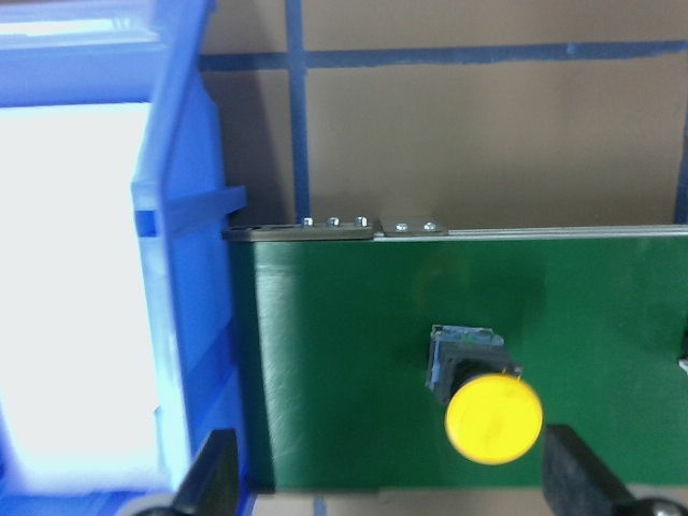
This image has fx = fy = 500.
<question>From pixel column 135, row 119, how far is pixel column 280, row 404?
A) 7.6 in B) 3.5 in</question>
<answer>A)</answer>
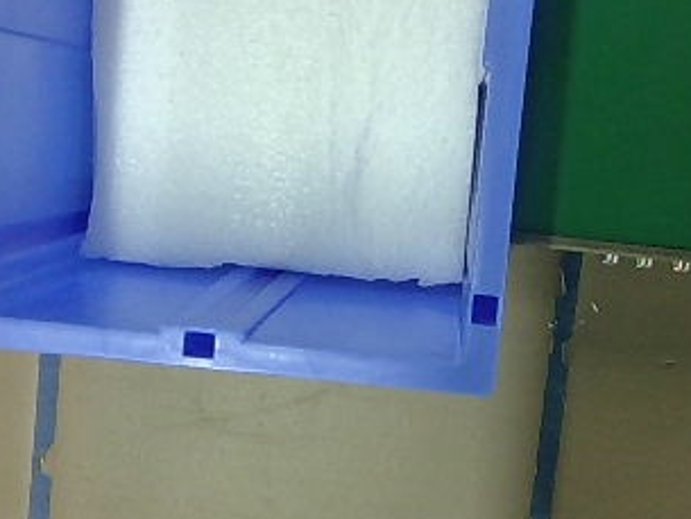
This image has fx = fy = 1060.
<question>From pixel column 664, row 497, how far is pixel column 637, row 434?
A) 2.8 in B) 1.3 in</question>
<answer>B)</answer>
